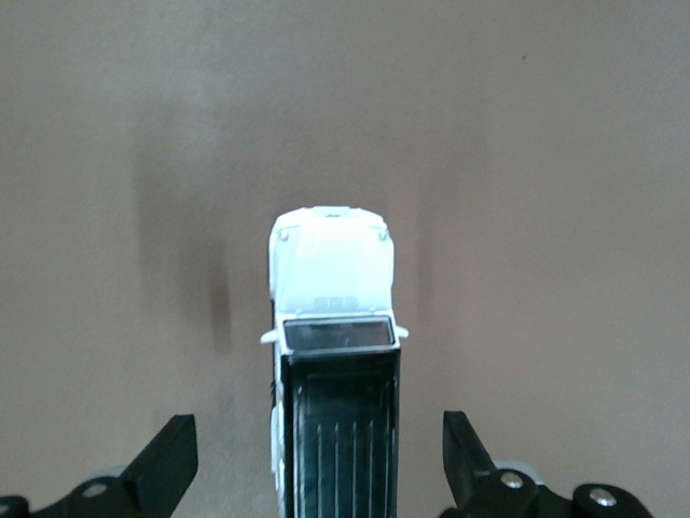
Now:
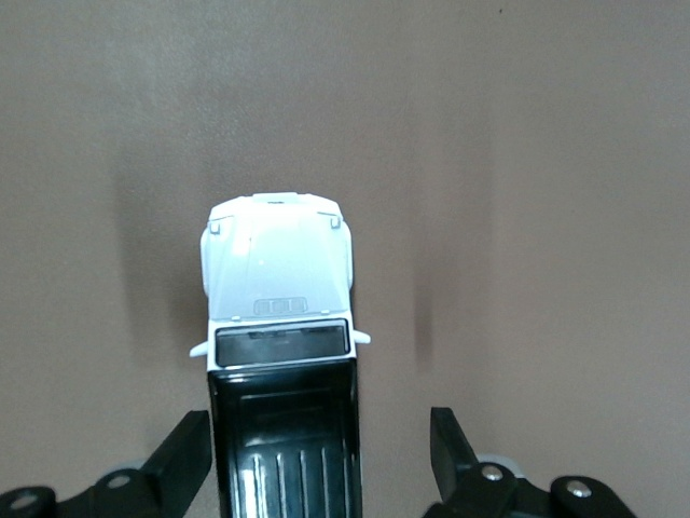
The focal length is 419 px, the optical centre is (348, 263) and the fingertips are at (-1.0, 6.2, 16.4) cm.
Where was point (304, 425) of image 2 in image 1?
[357, 401]
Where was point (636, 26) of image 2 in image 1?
[637, 75]
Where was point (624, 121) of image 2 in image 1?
[623, 156]
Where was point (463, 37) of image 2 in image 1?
[491, 78]
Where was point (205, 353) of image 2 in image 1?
[275, 340]
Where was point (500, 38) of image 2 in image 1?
[523, 80]
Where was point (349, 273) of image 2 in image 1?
[391, 278]
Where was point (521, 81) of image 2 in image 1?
[538, 118]
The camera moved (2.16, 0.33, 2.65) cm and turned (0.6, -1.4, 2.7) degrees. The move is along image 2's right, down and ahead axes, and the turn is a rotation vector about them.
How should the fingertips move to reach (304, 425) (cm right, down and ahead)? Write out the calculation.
In image 1: (357, 401)
Lens distortion: small
With the camera's turn undone = (357, 401) rotated by (-0.6, 1.4, -2.7) degrees = (374, 405)
Parallax in x = 374 − 304 = 70 px
Pixels from centre = 374 − 348 = 26 px
Depth = (focal length × move right − pixels from centre × move ahead) ÷ parallax = (419 × 2.16 − 26 × 2.65) ÷ 70 = (905.04 − 68.9) ÷ 70 = 836.14 ÷ 70 = 11.9 cm
Right of the camera = (x − centre x) × depth ÷ focal length = (304 − 348) × 11.9 ÷ 419 = -1.2 cm
Down from the camera = (y − centre y) × depth ÷ focal length = (425 − 263) × 11.9 ÷ 419 = 4.6 cm
From the fingertips = (right, down, depth) − fingertips = (-1.2, 4.6, 11.9) − (-1.0, 6.2, 16.4) = (-0.2, -1.6, -4.5) cm
If I closed now, would that point be between the fingertips? no
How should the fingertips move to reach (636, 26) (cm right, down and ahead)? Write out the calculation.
In image 1: (637, 75)
Lens distortion: small
With the camera's turn undone = (637, 75) rotated by (-0.6, 1.4, -2.7) degrees = (642, 63)
Parallax in y = 63 − 26 = 37 px
Pixels from centre = 63 − 263 = -200 px
Depth = (focal length × move down − pixels from centre × move ahead) ÷ parallax = (419 × 0.33 − (-200) × 2.65) ÷ 37 = (138.27 − (-530)) ÷ 37 = 668.27 ÷ 37 = 18.1 cm
Right of the camera ≈ 12.6 cm
Down from the camera ≈ -10.3 cm
From the fingertips = (right, down, depth) − fingertips = (12.6, -10.3, 18.1) − (-1.0, 6.2, 16.4) = (13.6, -16.5, 1.7) cm
If I closed now, would that point be between the fingertips? no
